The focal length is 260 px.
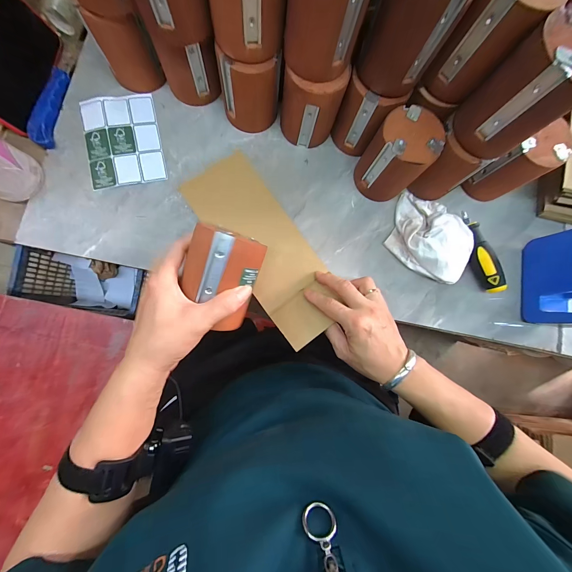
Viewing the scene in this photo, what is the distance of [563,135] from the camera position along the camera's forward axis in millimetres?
324

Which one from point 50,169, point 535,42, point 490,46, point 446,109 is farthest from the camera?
point 50,169

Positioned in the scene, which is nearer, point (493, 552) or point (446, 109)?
point (493, 552)

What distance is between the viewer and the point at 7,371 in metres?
0.55

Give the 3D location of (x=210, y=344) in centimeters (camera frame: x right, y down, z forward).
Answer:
(-13.3, 10.3, 45.9)

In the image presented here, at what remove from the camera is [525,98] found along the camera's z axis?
9.66 inches

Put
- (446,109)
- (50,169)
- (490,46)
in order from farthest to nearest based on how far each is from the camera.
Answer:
(50,169), (446,109), (490,46)

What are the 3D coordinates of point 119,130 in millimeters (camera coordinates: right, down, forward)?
(-240, -223, 377)

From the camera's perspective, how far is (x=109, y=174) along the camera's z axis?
371 millimetres

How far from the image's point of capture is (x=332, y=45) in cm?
26.6

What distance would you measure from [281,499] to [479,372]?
49.44 inches

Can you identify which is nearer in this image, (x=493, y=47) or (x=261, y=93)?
(x=493, y=47)

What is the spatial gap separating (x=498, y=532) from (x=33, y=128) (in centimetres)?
61.8

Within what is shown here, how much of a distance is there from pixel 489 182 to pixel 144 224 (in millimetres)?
500

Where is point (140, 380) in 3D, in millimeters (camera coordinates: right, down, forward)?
(-130, 84, 233)

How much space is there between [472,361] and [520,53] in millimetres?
1162

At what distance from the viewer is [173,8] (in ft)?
0.86

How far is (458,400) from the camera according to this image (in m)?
0.30

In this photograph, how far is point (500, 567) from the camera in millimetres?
134

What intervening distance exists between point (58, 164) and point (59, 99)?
0.10 m

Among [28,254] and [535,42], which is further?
[28,254]

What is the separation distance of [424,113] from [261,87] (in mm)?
203

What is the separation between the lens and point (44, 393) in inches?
22.07
